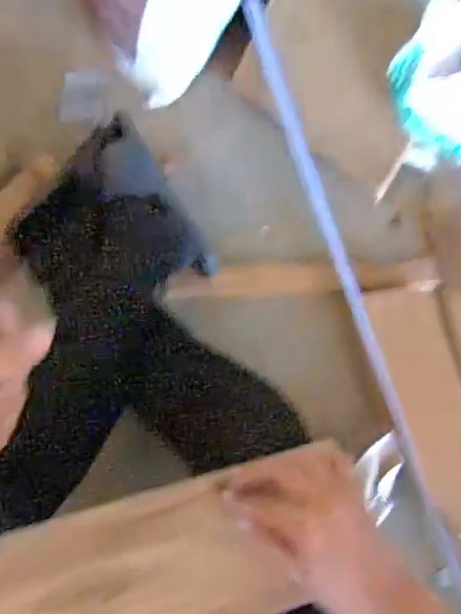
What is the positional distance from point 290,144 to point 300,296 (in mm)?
226

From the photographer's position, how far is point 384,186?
3.117ft

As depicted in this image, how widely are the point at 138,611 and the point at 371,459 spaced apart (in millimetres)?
367

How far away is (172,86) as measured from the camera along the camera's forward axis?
106.5cm

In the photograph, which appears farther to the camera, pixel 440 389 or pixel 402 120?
pixel 402 120

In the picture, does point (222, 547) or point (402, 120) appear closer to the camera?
point (222, 547)

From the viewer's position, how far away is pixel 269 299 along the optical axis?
81.8cm

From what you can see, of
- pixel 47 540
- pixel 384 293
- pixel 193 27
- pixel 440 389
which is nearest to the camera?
pixel 47 540

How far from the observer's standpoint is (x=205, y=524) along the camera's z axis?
0.43m

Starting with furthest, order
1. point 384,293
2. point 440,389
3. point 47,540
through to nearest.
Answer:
point 384,293 → point 440,389 → point 47,540

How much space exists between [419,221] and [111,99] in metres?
0.56

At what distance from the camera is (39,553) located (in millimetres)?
392

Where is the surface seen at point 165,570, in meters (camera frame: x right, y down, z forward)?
(-0.051, 0.209, 0.421)

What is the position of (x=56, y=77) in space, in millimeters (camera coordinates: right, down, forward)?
(-369, -478, 1275)

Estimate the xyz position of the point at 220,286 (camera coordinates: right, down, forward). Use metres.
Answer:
(-0.015, -0.024, 0.818)

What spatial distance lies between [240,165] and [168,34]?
32.9cm

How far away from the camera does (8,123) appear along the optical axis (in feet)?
4.08

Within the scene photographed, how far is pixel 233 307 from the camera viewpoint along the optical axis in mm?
815

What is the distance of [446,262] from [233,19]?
553mm

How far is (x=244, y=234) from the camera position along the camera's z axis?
83.5 centimetres

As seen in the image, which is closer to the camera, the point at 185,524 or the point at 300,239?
the point at 185,524

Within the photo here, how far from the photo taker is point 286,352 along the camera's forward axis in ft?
2.60

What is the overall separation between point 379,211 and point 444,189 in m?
0.11
